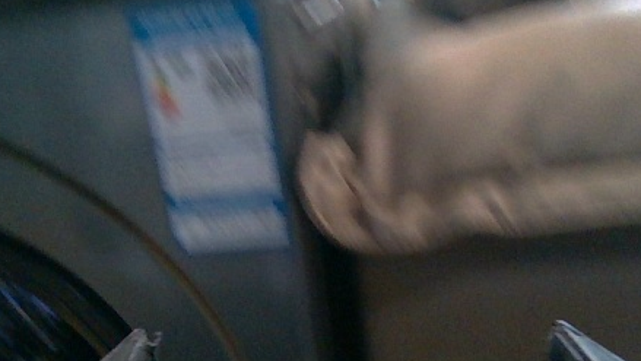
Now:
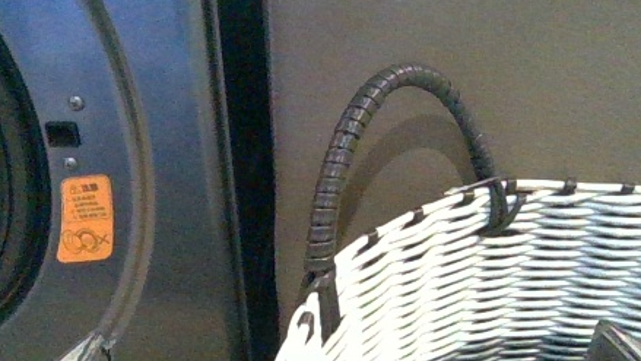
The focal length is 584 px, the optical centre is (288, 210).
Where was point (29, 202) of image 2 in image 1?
out of view
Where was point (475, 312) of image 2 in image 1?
out of view
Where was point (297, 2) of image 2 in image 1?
[395, 335]
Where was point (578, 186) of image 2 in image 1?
out of view
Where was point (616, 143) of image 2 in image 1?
out of view
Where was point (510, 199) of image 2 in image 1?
out of view
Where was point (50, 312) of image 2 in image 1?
out of view
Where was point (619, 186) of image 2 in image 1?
out of view
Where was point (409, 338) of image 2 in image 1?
out of view
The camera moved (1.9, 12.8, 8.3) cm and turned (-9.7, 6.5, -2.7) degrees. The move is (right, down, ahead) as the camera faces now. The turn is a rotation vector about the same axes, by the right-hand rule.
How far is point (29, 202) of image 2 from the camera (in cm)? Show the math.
Match in image 1: out of view, so can't triangulate
Depth ≈ 36.0 cm
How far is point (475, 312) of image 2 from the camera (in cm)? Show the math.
Match in image 1: out of view, so can't triangulate
Depth ≈ 37.0 cm
